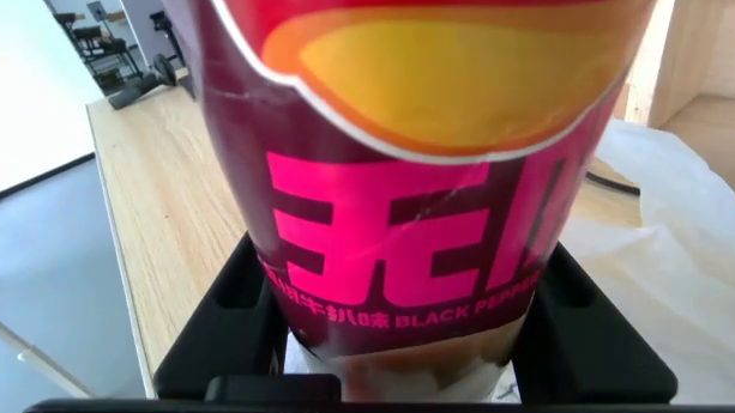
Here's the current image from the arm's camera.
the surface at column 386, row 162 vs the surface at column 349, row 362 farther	surface at column 349, row 362
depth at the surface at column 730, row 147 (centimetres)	31.5
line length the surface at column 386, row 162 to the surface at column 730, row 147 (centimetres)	39.5
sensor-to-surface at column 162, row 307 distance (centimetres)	26.5
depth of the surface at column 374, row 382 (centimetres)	8.0
